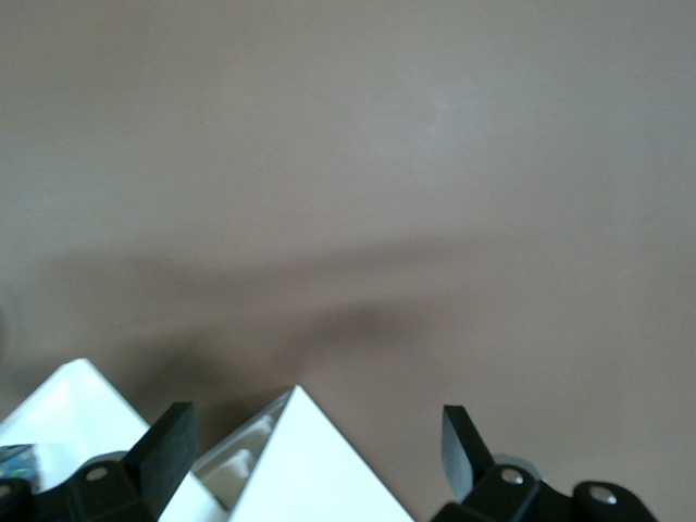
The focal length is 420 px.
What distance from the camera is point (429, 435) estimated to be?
525 millimetres

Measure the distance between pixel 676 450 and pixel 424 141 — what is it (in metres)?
0.471

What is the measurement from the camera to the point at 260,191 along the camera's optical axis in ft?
1.605

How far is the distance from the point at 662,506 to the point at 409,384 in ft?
1.126

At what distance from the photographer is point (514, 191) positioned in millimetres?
460

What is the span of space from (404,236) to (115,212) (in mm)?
352

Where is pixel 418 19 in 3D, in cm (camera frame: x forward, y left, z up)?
(43.7, -7.0, 25.5)

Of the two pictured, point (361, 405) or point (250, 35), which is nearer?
point (250, 35)

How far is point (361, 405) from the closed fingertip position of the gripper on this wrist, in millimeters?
382

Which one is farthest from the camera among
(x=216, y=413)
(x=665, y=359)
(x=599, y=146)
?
(x=216, y=413)

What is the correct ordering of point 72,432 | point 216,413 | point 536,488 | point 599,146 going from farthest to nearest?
point 216,413 → point 599,146 → point 72,432 → point 536,488

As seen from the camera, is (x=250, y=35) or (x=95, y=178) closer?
(x=250, y=35)

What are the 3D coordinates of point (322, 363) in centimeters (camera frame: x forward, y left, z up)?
(52.1, 3.5, -12.5)

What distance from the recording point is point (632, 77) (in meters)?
0.427

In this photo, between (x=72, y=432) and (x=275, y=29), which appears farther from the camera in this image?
(x=275, y=29)

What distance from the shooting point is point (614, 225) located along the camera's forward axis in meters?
0.456

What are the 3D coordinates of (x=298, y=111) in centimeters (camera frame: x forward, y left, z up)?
(46.7, 5.8, 16.8)

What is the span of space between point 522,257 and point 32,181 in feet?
1.957

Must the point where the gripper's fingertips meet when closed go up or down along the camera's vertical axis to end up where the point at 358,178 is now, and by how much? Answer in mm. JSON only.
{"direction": "up", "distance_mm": 154}

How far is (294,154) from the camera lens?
0.477m

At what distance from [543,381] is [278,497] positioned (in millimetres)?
327

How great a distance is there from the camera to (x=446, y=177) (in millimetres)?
464

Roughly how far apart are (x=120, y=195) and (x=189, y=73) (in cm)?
16.8

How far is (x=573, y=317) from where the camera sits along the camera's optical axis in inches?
18.84

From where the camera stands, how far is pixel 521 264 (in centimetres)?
47.4

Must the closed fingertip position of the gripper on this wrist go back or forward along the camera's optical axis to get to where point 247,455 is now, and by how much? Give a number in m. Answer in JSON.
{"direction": "forward", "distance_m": 0.224}

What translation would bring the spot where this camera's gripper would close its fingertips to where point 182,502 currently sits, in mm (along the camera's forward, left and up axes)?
(157, 119, -125)
